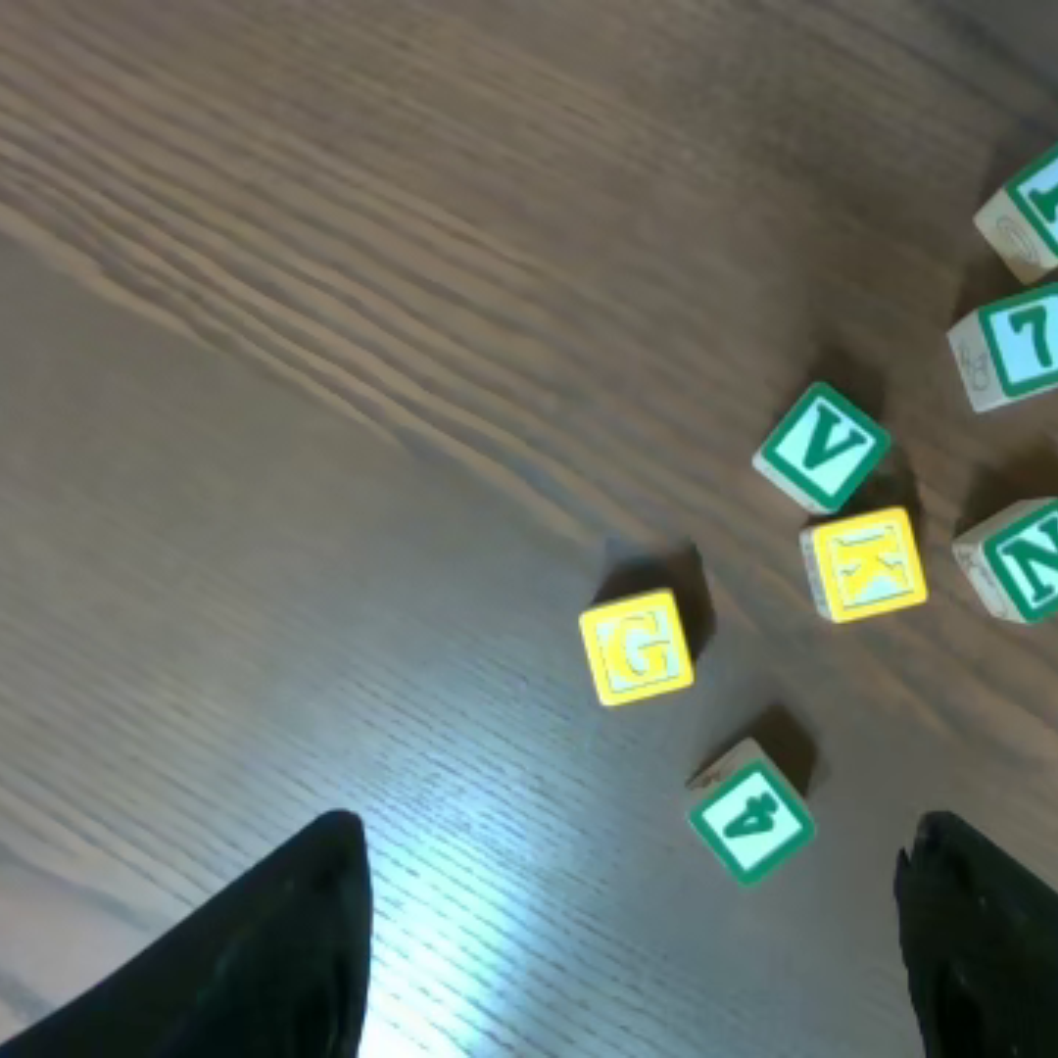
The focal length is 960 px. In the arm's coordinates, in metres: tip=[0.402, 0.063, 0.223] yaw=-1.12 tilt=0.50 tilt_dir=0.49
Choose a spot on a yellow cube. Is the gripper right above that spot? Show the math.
Yellow cube: at (630, 627)
Spot straight below the gripper: (633, 667)
Gap right in the picture ≈ -0.002 m
Gap up in the picture ≈ 0.013 m
Picture right, in the arm's axes = (cos(yaw), sin(yaw)) = (cos(-1.12), sin(-1.12)) = (0.436, -0.900)
Picture up, in the arm's axes = (-sin(yaw), cos(yaw)) = (0.900, 0.436)
Move = gap right × picture right + gap up × picture up = -0.002 × (0.436, -0.900) + 0.013 × (0.900, 0.436) = (0.011, 0.007) m
New position = tip + move = (0.402, 0.063) + (0.011, 0.007) = (0.413, 0.070) m
Length of the move = √(0.011² + 0.007²) = 0.013 m
Lined up (within 0.02 m)? 0.013 < 0.02, so yes
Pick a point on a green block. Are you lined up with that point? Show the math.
Green block: at (827, 445)
Spot straight below the gripper: (633, 667)
Gap right in the picture ≈ 0.059 m
Gap up in the picture ≈ 0.069 m
Picture right, in the arm's axes = (cos(yaw), sin(yaw)) = (cos(-1.12), sin(-1.12)) = (0.436, -0.900)
Picture up, in the arm's axes = (-sin(yaw), cos(yaw)) = (0.900, 0.436)
Move = gap right × picture right + gap up × picture up = 0.059 × (0.436, -0.900) + 0.069 × (0.900, 0.436) = (0.088, -0.023) m
New position = tip + move = (0.402, 0.063) + (0.088, -0.023) = (0.490, 0.040) m
Length of the move = √(0.088² + (-0.023)²) = 0.091 m
Lined up (within 0.02 m)? 0.091 ≥ 0.02, so no
